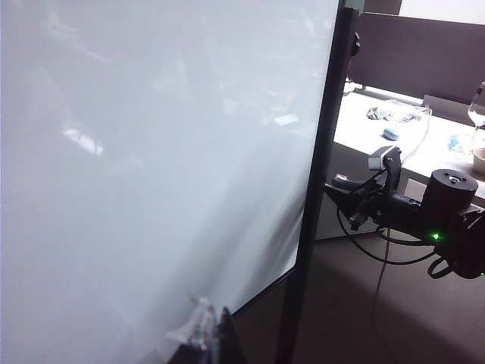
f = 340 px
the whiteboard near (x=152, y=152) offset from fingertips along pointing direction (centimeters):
25
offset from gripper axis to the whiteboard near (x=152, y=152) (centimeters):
left by 9, down by 6
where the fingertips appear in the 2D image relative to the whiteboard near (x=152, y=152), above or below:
below
